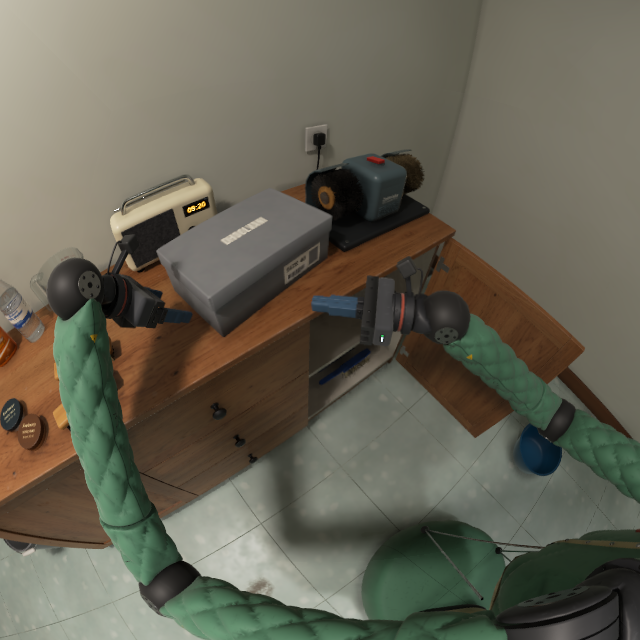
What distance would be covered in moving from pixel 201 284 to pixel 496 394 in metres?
1.011

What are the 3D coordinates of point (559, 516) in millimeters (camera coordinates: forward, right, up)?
(947, 1147, -941)

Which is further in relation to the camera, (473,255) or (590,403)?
(590,403)

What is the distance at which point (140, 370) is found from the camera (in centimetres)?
51.6

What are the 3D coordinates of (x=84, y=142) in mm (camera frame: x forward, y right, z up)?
(461, -520, 392)

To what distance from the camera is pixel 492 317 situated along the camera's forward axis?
2.776 ft

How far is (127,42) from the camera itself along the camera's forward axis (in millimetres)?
364

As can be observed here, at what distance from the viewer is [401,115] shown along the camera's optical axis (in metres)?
1.014

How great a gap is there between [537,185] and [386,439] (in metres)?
1.362

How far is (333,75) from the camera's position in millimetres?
732

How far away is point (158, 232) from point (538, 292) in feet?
5.606

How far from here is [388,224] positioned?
2.587 ft

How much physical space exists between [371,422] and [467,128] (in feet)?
4.949

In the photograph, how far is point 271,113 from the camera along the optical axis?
72.3 centimetres

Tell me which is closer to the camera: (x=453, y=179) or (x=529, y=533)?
(x=529, y=533)

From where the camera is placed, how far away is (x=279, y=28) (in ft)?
1.755

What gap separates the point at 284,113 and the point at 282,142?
9.3 centimetres

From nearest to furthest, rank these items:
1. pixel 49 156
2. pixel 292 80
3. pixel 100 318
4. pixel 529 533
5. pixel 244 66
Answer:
pixel 100 318
pixel 49 156
pixel 244 66
pixel 292 80
pixel 529 533

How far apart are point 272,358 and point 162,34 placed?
2.564ft

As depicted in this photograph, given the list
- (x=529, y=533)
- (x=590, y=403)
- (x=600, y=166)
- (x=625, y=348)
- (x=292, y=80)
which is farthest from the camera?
(x=590, y=403)

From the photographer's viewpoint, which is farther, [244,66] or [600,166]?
[600,166]

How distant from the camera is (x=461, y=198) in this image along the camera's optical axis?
149.7cm

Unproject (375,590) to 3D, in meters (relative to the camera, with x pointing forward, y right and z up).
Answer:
(0.712, 0.178, -0.868)
